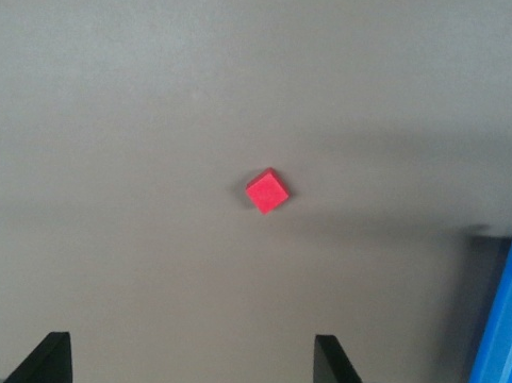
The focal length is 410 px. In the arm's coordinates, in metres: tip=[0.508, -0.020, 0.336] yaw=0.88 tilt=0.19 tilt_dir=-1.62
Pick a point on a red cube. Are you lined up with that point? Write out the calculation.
Red cube: at (266, 189)
Spot straight below the gripper: (252, 202)
Error right in the picture: about 0.017 m
Error up in the picture: about 0.020 m
Picture right, in the arm's axes = (cos(yaw), sin(yaw)) = (cos(0.88), sin(0.88)) = (0.637, 0.771)
Picture up, in the arm's axes = (-sin(yaw), cos(yaw)) = (-0.771, 0.637)
Move = error right * picture right + error up * picture up = 0.017 * (0.637, 0.771) + 0.020 * (-0.771, 0.637) = (-0.005, 0.026) m
New position = tip + move = (0.508, -0.020) + (-0.005, 0.026) = (0.503, 0.006) m
Length of the move = sqrt((-0.005)^2 + 0.026^2) = 0.026 m
Lined up (within 0.02 m)? 0.026 >= 0.02, so no
